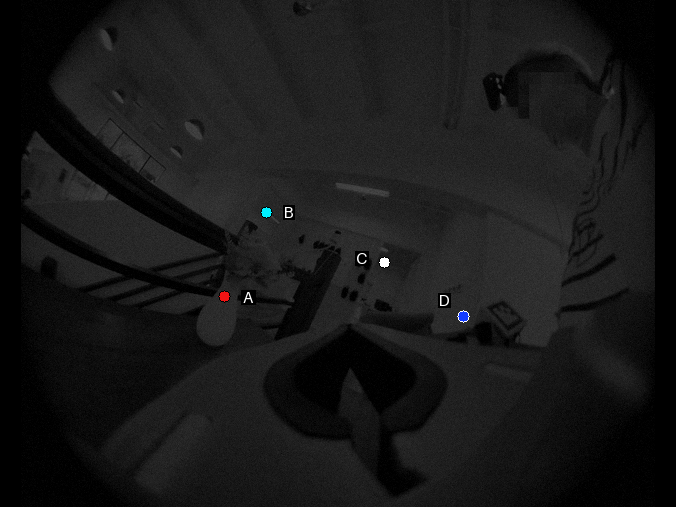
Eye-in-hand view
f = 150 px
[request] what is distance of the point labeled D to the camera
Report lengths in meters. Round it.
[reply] 1.3m
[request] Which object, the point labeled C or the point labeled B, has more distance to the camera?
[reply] the point labeled C
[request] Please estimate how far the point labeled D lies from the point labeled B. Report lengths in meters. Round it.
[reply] 4.5m
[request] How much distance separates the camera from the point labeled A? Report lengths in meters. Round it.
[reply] 0.3m
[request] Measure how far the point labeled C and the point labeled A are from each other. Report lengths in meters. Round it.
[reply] 4.6m
